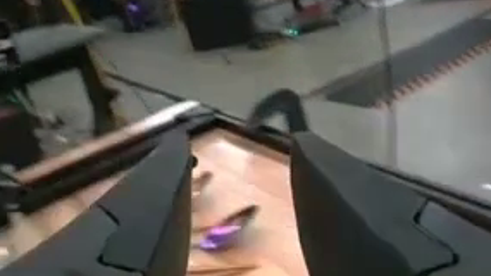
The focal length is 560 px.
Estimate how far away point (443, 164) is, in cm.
223.6
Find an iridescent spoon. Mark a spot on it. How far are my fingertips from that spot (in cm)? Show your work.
Where the fingertips would meet: pixel (251, 152), depth ≈ 10.9 cm
Iridescent spoon: pixel (221, 237), depth ≈ 53.1 cm
Forward = object depth − fingertip depth = 53.1 − 10.9 = 42.2 cm
Right of the fingertips ≈ 1.2 cm
Down from the fingertips ≈ 15.2 cm
Straight-line distance = √(forward² + right² + down²) = √(42.2² + 1.2² + 15.2²) = 44.9 cm
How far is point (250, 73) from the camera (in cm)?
423.2
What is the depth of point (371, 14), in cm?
494.6
